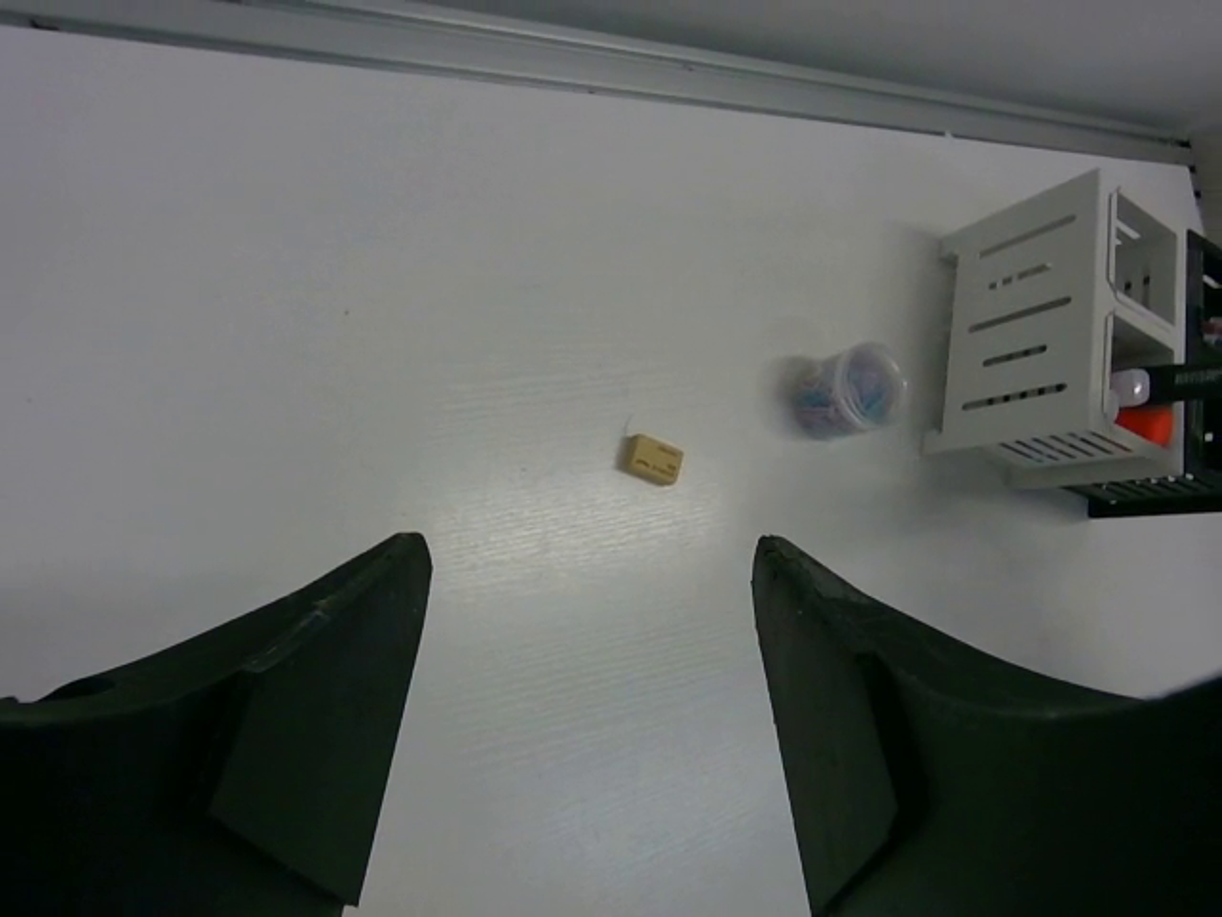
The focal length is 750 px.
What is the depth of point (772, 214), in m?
0.530
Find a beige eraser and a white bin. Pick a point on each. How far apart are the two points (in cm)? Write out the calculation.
Beige eraser: pixel (652, 459), depth ≈ 45.0 cm
White bin: pixel (1072, 276), depth ≈ 49.1 cm
Offset across the image ≈ 30.7 cm
Depth offset = 49.1 − 45.0 = 4.1 cm
Distance = √(offset across the image² + depth offset²) = √(30.7² + 4.1²) = 31.0 cm
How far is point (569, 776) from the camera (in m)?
0.418
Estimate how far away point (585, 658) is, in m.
0.430
